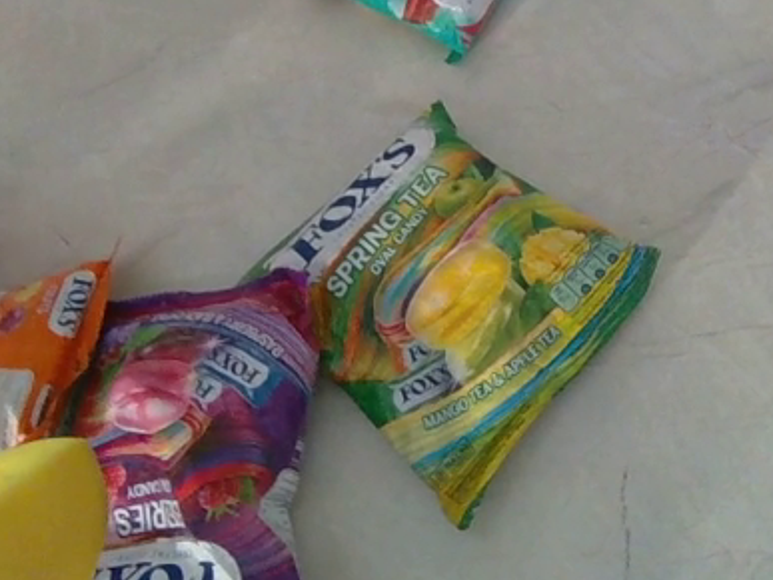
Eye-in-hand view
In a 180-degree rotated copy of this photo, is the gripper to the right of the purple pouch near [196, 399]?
No.
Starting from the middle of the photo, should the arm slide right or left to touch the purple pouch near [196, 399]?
Left.
